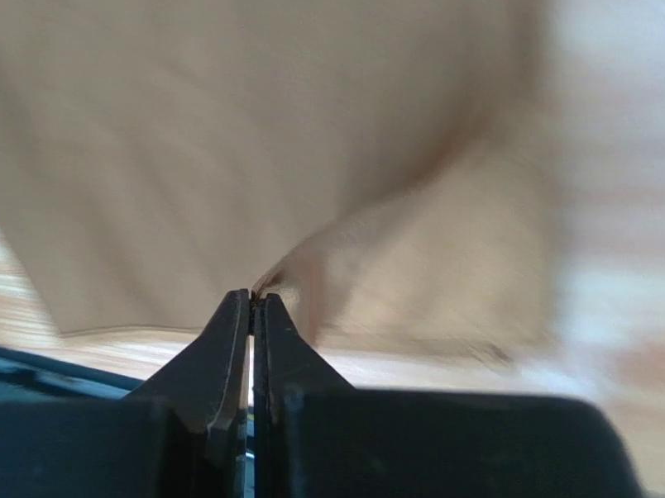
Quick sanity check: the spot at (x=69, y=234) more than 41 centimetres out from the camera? No.
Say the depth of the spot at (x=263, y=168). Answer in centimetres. I'd estimate 19.1 centimetres.
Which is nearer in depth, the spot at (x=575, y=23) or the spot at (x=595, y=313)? The spot at (x=575, y=23), I think.
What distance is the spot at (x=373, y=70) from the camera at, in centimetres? Looks like 15.9 centimetres.
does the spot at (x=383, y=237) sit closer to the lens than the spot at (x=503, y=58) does No.
